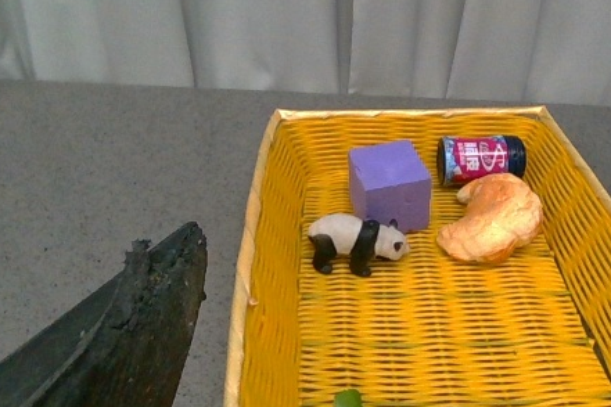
Query: Lateral offset direction of the panda relative to the TCP: left or right?
1) right
2) left
Result: 2)
Query: Next target the yellow basket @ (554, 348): what gripper-frame move gets the fingertips there?
1) 4.6in right; 10.3in down; 7.5in forward
2) 4.6in left; 10.3in up; 7.5in forward
3) 4.6in left; 10.3in down; 7.5in forward
4) 4.6in right; 10.3in up; 7.5in forward
Result: 1)
Query: find the forward offset of the panda from the fingertips along the gripper's axis
1) 43.5in
2) 10.1in
3) 21.0in
Result: 2)
